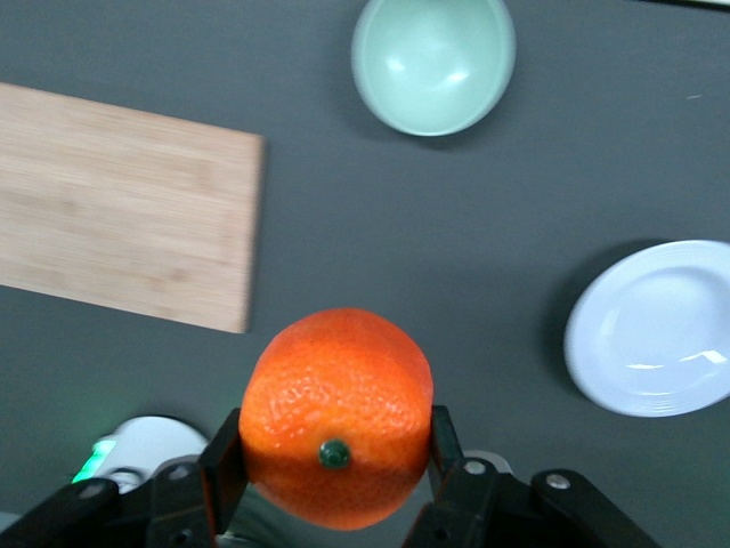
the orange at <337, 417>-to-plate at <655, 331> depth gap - 15.0 inches
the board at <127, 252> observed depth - 20.4 inches
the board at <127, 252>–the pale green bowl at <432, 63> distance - 15.8 inches
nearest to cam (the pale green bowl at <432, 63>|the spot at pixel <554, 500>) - the spot at pixel <554, 500>
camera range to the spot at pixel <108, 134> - 18.5 inches
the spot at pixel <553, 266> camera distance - 19.7 inches
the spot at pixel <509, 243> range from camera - 19.5 inches
